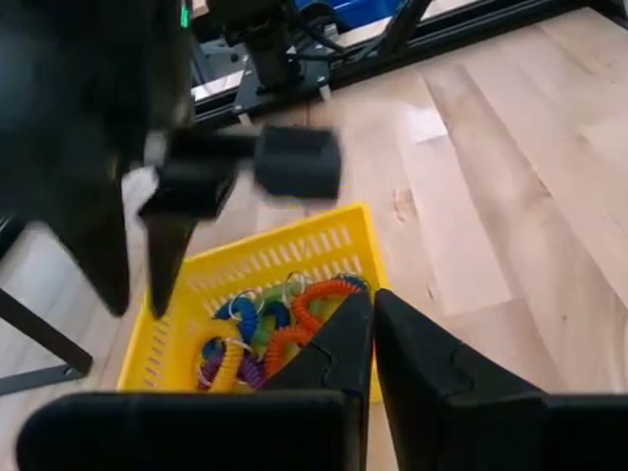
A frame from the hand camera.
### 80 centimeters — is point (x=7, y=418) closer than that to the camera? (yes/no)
Yes.

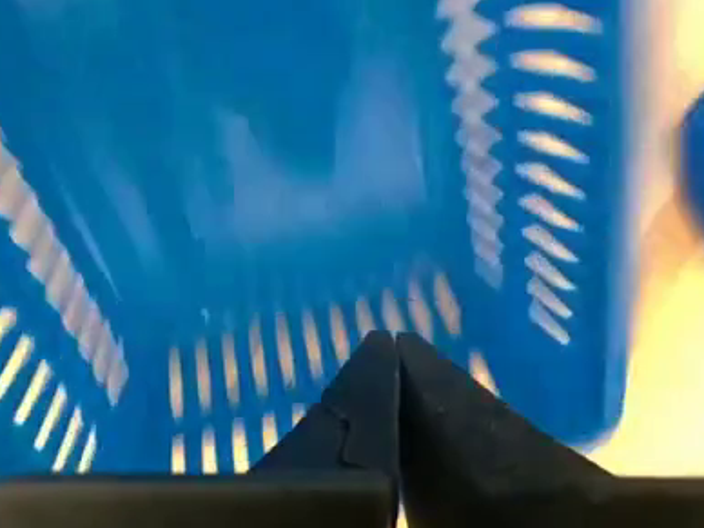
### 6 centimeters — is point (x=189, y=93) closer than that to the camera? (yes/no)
No.

